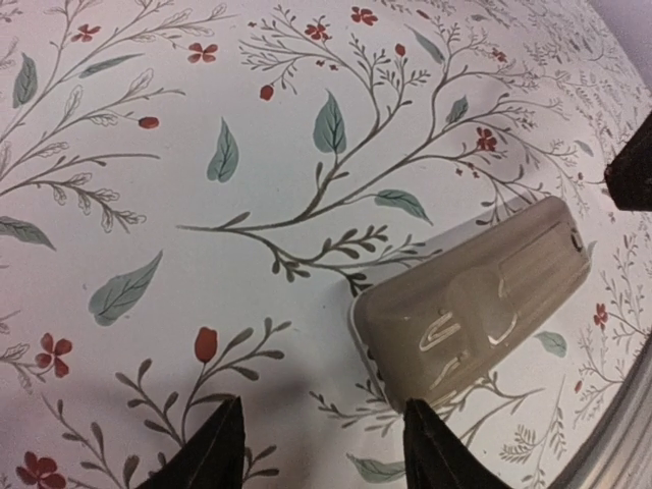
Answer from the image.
Between the surface at column 579, row 48 and the surface at column 58, row 371, what's closest to the camera? Tell me briefly. Pretty sure it's the surface at column 58, row 371.
Kindly provide the distance between the surface at column 140, row 120 and the surface at column 359, row 280. (in inches) Tell me briefly. The distance is about 4.1 in.
Now find how far the surface at column 381, row 149 is from the surface at column 219, row 89. (in inches) Tell me briefly. Estimated: 2.8 in.
Given the surface at column 395, row 42 and the surface at column 219, row 89, return the one closer to the camera. Tell me briefly. the surface at column 219, row 89
Who's closer to the camera, the surface at column 381, row 149 or the surface at column 140, row 120? Tell me briefly. The surface at column 140, row 120 is closest.
Give the depth of the surface at column 359, row 280 relative to the camera. (in inches) Tell me briefly. 4.9 in or so.
If you stretched a string from the surface at column 579, row 48 straight to the surface at column 395, row 42, how long would it be? (in inches) Tell me briefly. Looks like 10.9 in.
